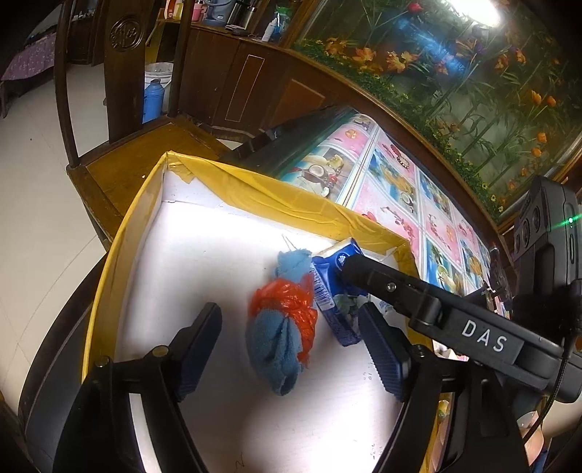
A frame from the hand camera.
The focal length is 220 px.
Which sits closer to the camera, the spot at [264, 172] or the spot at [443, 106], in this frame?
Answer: the spot at [264, 172]
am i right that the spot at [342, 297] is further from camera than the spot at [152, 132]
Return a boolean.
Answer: false
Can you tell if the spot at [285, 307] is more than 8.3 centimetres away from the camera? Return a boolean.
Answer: true
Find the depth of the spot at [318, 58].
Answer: 92.4 centimetres
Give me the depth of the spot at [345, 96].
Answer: 100.1 centimetres
